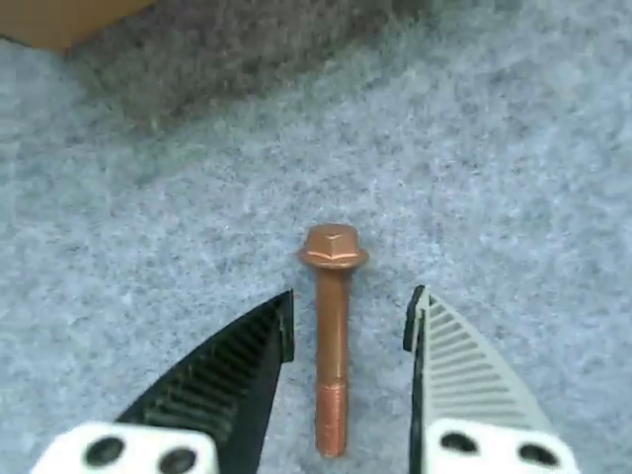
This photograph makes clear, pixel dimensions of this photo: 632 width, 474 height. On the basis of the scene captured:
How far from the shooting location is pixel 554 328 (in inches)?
5.12

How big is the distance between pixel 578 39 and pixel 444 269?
0.225 feet

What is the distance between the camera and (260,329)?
110 millimetres

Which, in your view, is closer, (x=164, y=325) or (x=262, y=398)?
(x=262, y=398)

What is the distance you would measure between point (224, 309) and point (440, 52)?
0.093 meters

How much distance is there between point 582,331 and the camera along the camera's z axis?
0.130 metres

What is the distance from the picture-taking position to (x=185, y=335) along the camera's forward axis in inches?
5.34

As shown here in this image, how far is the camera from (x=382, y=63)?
0.120m

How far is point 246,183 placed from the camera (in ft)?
0.416

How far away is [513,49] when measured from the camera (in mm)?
115

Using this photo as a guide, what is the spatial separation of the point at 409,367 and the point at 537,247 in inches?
1.99

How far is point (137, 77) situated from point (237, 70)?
0.091 feet

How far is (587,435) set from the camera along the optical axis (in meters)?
0.136

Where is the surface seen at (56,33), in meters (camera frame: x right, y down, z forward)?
(-0.063, -0.049, 0.112)

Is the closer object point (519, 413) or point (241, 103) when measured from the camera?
point (519, 413)

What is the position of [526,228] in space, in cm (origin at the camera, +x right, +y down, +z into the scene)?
(6.1, -0.1, 12.5)

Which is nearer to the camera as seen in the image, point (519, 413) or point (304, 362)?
point (519, 413)
